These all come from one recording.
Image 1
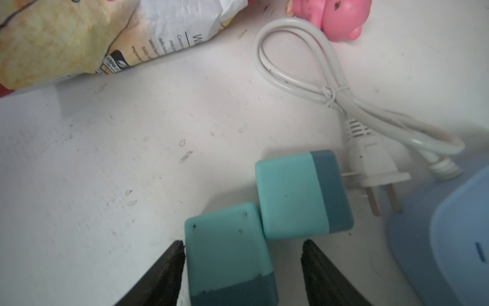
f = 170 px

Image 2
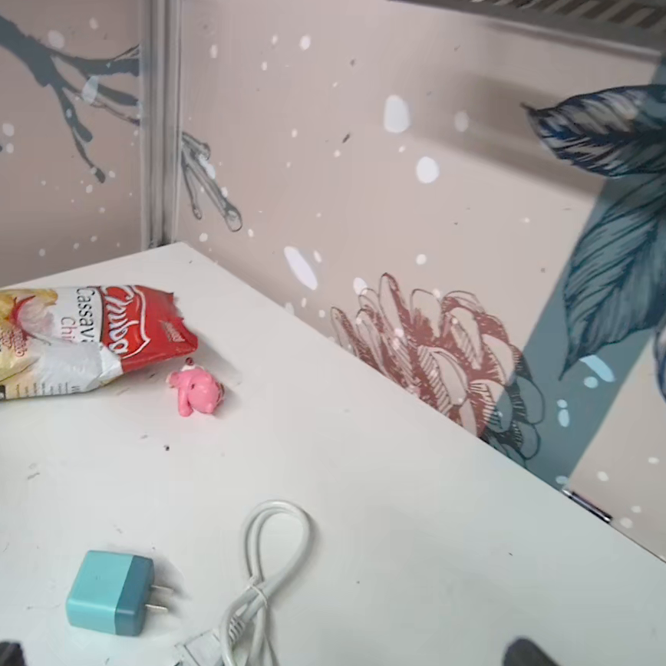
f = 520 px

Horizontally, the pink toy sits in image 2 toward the left.
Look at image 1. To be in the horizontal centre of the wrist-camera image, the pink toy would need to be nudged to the left.
